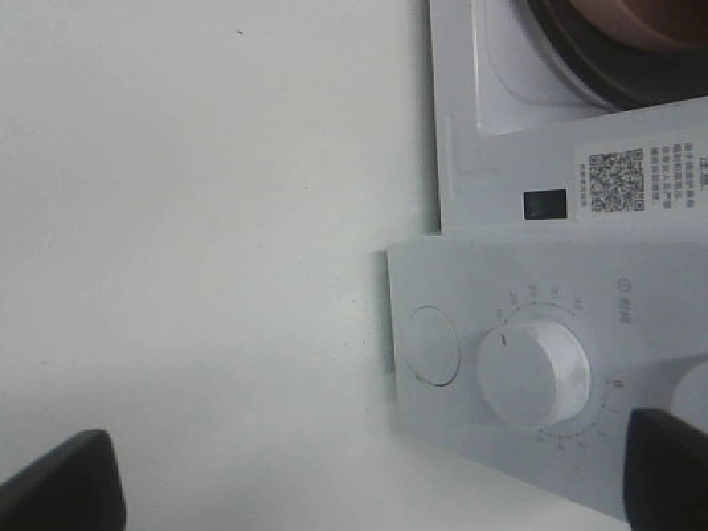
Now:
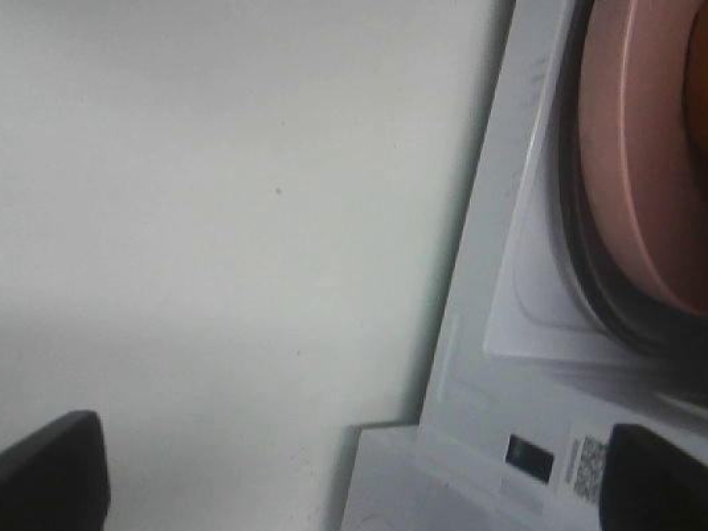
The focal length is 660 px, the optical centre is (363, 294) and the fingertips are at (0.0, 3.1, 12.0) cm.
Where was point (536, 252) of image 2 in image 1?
[508, 34]
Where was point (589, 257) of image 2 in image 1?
[564, 30]
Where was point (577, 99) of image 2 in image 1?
out of view
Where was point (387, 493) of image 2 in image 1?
[424, 284]
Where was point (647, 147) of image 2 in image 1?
out of view
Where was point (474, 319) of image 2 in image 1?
[465, 107]
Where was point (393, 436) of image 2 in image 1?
[418, 240]
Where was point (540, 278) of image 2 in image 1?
[519, 59]
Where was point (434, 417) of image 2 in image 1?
[452, 217]
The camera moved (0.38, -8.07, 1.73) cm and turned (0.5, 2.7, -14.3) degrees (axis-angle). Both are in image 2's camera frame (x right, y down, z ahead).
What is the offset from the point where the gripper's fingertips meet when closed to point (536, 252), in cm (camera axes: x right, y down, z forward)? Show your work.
In image 1: (508, 34)
Lens distortion: small
Without the rotation = (508, 34) rotated by (-0.5, -2.7, 14.3) degrees = (534, 83)
Parallax in y = 83 - 252 = -169 px
Pixels from centre = 83 - 294 = -211 px
Depth = (focal length * move down - pixels from centre * move ahead) / parallax = (660 * (-8.07) - (-211) * 1.73) / (-169) = (-5326.2 - (-365.03)) / (-169) = -4961.17 / (-169) = 29.4 cm
Right of the camera = (x - centre x) * depth / focal length = (536 - 363) * 29.4 / 660 = 7.7 cm
Down from the camera = (y - centre y) * depth / focal length = (252 - 294) * 29.4 / 660 = -1.9 cm
From the fingertips = (right, down, depth) - fingertips = (7.7, -1.9, 29.4) - (0.0, 3.1, 12.0) = (7.7, -5.0, 17.4) cm
Would the fingertips close on that exact spot? no
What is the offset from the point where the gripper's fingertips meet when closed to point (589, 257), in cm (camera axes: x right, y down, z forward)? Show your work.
In image 1: (564, 30)
Lens distortion: small
Without the rotation = (564, 30) rotated by (-0.5, -2.7, 14.3) degrees = (587, 93)
Parallax in y = 93 - 257 = -164 px
Pixels from centre = 93 - 294 = -201 px
Depth = (focal length * move down - pixels from centre * move ahead) / parallax = (660 * (-8.07) - (-201) * 1.73) / (-164) = (-5326.2 - (-347.73)) / (-164) = -4978.47 / (-164) = 30.4 cm
Right of the camera = (x - centre x) * depth / focal length = (589 - 363) * 30.4 / 660 = 10.4 cm
Down from the camera = (y - centre y) * depth / focal length = (257 - 294) * 30.4 / 660 = -1.7 cm
From the fingertips = (right, down, depth) - fingertips = (10.4, -1.7, 30.4) - (0.0, 3.1, 12.0) = (10.4, -4.8, 18.4) cm
Would the fingertips close on that exact spot? no
